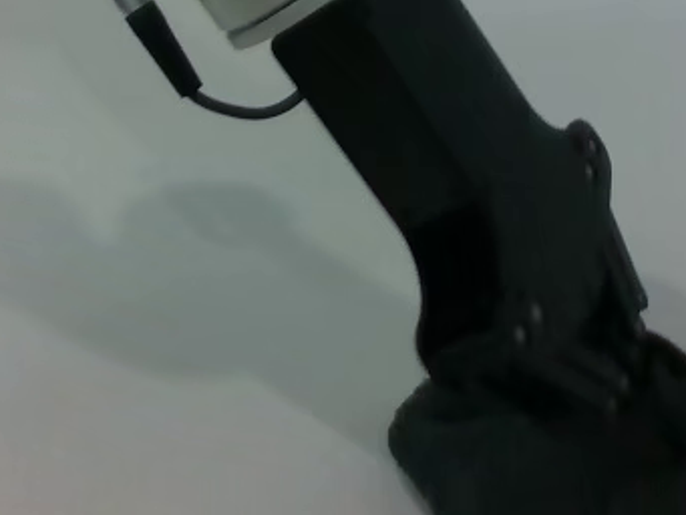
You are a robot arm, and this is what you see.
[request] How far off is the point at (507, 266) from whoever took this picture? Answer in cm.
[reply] 29.9 centimeters
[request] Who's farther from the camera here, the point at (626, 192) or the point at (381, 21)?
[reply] the point at (626, 192)
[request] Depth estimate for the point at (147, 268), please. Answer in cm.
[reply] 42.7 centimeters
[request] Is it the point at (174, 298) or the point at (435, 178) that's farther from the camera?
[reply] the point at (174, 298)
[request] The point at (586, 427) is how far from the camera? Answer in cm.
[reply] 31.5 centimeters
